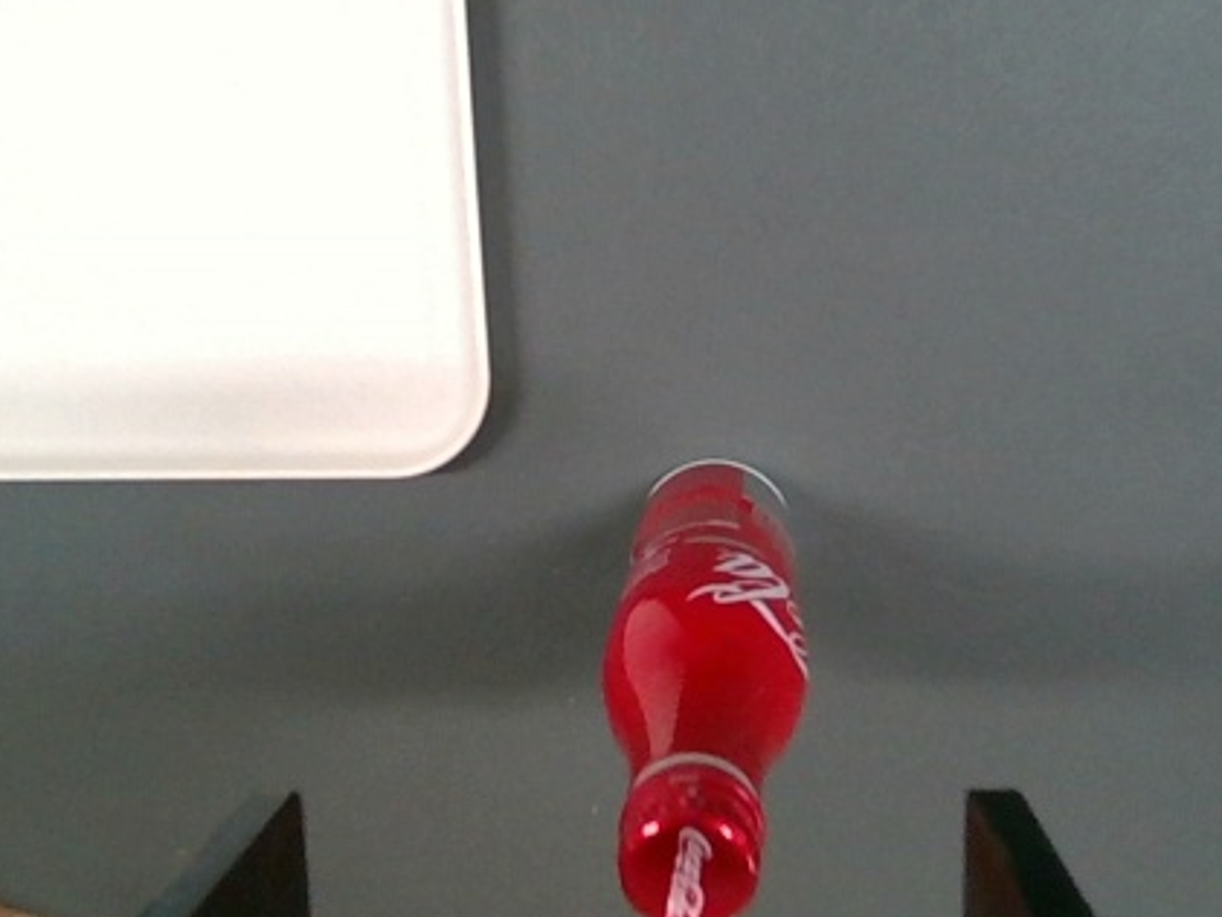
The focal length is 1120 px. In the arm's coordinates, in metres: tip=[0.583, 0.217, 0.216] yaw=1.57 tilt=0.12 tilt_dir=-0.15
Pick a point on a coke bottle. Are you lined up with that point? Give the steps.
Coke bottle: pixel (706, 703)
Spot straight below the gripper: (677, 420)
Offset right in the image ≈ 0.010 m
Offset up in the image ≈ -0.029 m
Image right, in the arm's axes = (cos(yaw), sin(yaw)) = (cos(1.57), sin(1.57)) = (0.001, 1.000)
Image up, in the arm's axes = (-sin(yaw), cos(yaw)) = (-1.000, 0.001)
Move = offset right × image right + offset up × image up = 0.010 × (0.001, 1.000) + (-0.029) × (-1.000, 0.001) = (0.029, 0.010) m
New position = tip + move = (0.583, 0.217) + (0.029, 0.010) = (0.612, 0.227) m
Distance to move = √(0.029² + 0.010²) = 0.031 m
Lined up (within 0.02 m)? 0.031 ≥ 0.02, so no
